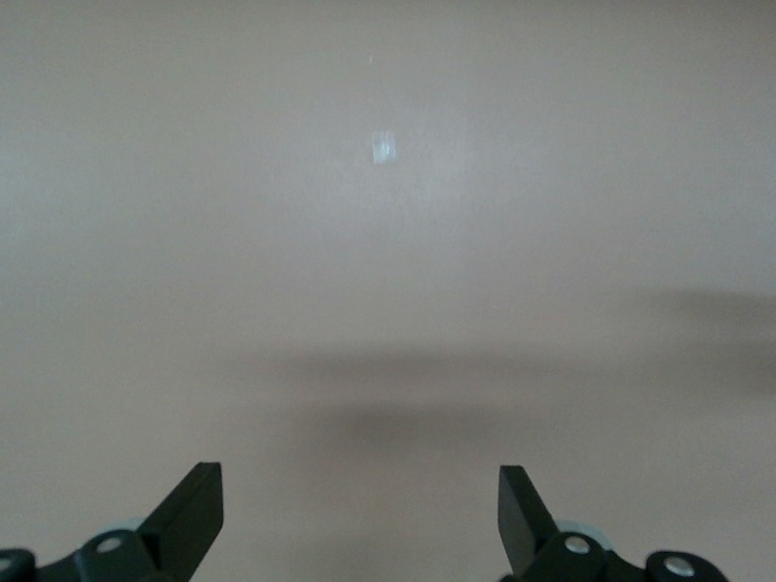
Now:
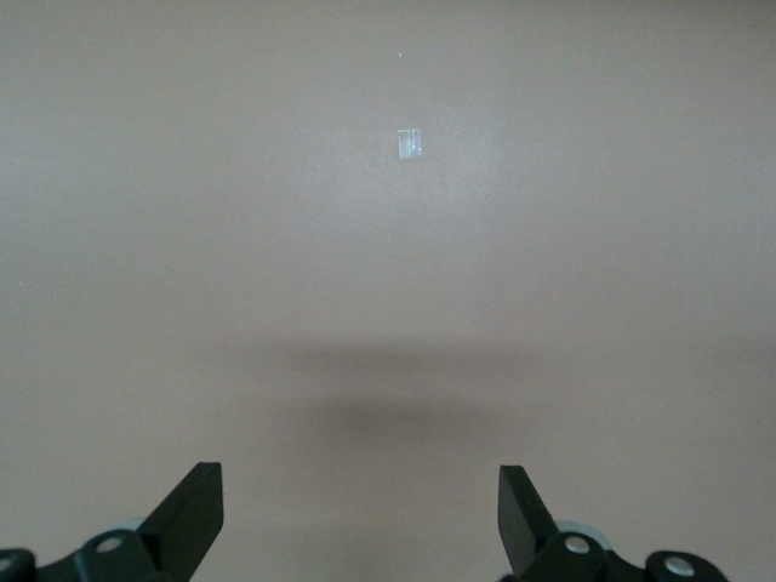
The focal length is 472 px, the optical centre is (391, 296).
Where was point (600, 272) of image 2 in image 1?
[581, 269]
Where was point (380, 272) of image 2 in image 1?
[359, 277]
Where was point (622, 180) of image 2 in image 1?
[599, 176]
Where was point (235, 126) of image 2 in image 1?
[209, 136]
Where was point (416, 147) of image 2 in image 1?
[390, 150]
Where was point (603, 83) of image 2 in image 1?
[575, 79]
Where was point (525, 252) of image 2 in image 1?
[504, 252]
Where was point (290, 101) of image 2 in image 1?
[263, 109]
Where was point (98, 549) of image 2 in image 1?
on the gripper
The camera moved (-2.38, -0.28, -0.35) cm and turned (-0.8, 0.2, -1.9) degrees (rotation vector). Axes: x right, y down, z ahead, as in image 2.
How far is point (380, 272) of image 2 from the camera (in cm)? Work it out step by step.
Same point in image 1: (359, 277)
Lens distortion: small
With the camera's turn undone = (359, 277) rotated by (0.8, -0.2, 1.9) degrees = (358, 269)
Disparity in x = 358 - 380 = -22 px
Pixels from centre = 358 - 391 = -33 px
Depth = (focal length * move right - pixels from centre * move ahead) / disparity = (472 * (-2.38) - (-33) * (-0.35)) / (-22) = (-1123.36 - 11.55) / (-22) = -1134.91 / (-22) = 51.6 cm
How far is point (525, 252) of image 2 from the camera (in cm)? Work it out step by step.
Same point in image 1: (504, 252)
Lens distortion: small
With the camera's turn undone = (504, 252) rotated by (0.8, -0.2, 1.9) degrees = (504, 249)
Disparity in x = 504 - 525 = -21 px
Pixels from centre = 504 - 391 = 113 px
Depth = (focal length * move right - pixels from centre * move ahead) / disparity = (472 * (-2.38) - 113 * (-0.35)) / (-21) = (-1123.36 - (-39.55)) / (-21) = -1083.81 / (-21) = 51.6 cm
